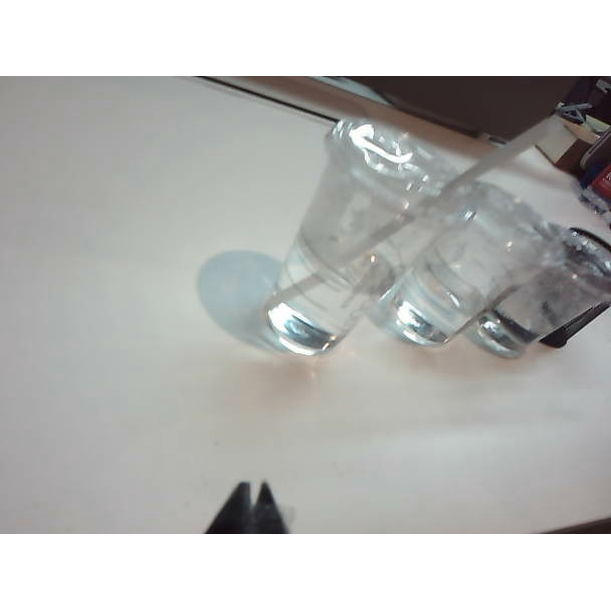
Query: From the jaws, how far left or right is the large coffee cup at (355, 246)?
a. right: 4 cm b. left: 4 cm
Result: a
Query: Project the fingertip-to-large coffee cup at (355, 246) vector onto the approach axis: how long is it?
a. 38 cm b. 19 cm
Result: b
